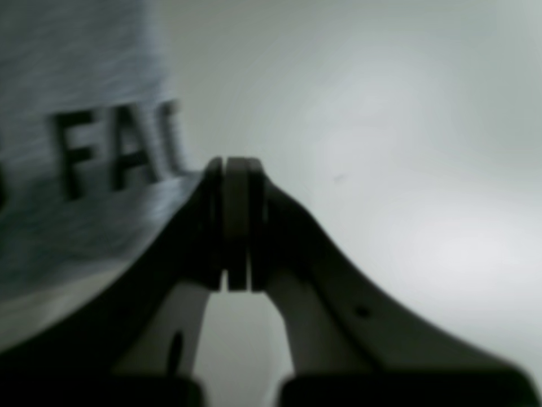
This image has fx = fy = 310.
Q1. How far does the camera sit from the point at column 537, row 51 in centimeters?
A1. 23.9 cm

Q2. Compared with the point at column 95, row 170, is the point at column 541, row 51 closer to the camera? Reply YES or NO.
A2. NO

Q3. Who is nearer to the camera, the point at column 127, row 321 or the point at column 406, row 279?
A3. The point at column 127, row 321

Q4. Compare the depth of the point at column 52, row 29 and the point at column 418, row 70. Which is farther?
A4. The point at column 418, row 70

